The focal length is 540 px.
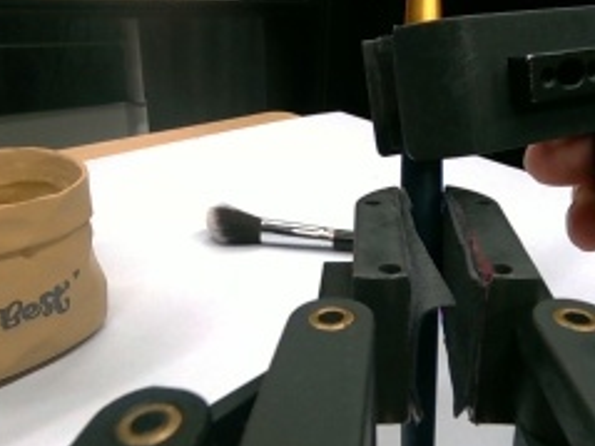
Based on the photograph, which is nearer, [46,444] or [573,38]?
[573,38]

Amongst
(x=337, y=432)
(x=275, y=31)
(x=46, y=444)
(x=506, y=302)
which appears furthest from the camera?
(x=275, y=31)

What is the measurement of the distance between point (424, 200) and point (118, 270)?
0.836 feet

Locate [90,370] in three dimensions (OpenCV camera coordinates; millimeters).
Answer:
(-87, 63, 247)

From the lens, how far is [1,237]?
21.4 cm

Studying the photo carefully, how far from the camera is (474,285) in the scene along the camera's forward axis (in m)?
0.077

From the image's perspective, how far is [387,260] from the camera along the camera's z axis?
0.080m

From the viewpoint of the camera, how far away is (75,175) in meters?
0.254

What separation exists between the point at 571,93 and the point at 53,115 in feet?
5.987

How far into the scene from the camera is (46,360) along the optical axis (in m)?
0.251

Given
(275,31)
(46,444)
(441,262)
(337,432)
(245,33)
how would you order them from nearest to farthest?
(337,432) → (441,262) → (46,444) → (275,31) → (245,33)

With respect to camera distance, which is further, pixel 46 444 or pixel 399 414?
pixel 46 444

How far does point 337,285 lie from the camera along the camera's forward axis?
0.086 meters

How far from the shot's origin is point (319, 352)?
0.214 ft

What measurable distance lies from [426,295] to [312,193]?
1.129 feet

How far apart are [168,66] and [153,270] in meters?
1.746

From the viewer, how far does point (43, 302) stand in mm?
233

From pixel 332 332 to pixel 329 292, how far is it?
1.6 centimetres

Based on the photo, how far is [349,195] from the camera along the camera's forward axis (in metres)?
0.420

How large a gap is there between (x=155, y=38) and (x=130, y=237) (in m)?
1.623

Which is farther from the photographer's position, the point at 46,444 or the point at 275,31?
the point at 275,31

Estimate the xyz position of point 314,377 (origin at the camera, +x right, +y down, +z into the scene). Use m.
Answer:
(0.002, 0.017, 0.061)

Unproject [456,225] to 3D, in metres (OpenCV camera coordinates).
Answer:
(0.028, 0.000, 0.091)
